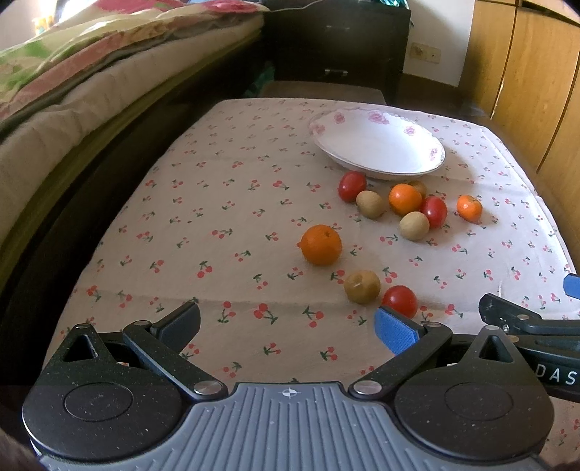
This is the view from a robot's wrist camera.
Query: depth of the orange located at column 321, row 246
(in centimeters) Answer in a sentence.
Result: The orange located at column 321, row 246 sits about 21.5cm away.
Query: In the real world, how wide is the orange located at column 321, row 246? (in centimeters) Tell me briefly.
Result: 3.5cm, roughly.
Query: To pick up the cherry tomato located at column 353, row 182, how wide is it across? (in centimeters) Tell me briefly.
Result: 2.4cm wide.
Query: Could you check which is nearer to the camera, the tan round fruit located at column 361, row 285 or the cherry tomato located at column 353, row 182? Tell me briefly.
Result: Looks like the tan round fruit.
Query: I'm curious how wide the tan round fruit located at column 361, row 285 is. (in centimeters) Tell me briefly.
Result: About 2.7cm, judging by the image.
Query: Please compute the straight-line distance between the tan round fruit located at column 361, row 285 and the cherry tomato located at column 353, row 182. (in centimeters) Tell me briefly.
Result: Somewhere around 12.3cm.
